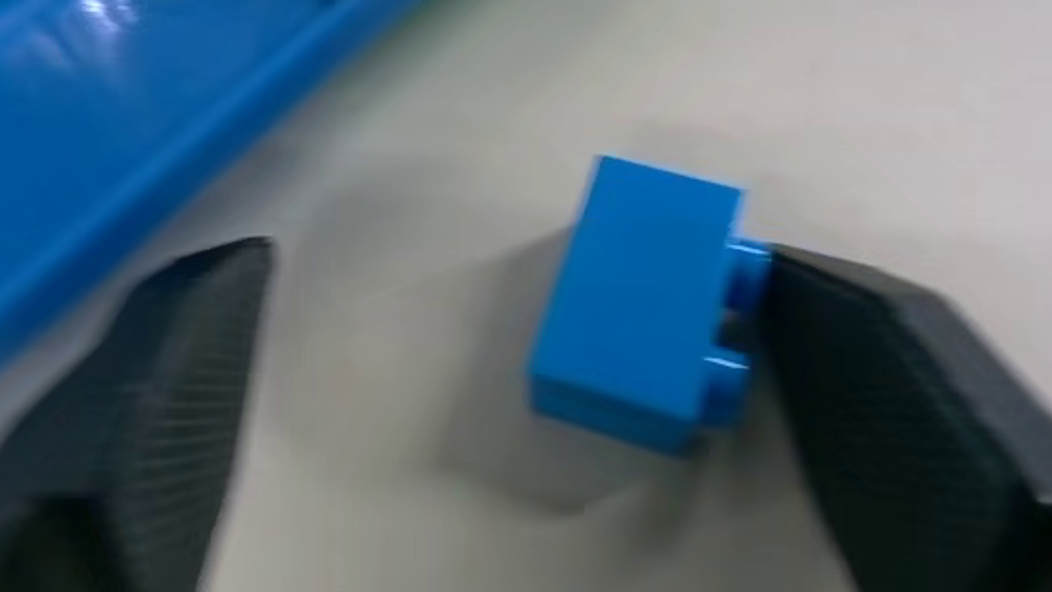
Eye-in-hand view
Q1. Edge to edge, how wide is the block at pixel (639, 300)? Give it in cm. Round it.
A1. About 2 cm, judging by the image.

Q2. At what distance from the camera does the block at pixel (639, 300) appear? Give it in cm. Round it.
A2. Somewhere near 9 cm.

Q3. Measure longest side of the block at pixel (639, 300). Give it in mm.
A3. About 33 mm.

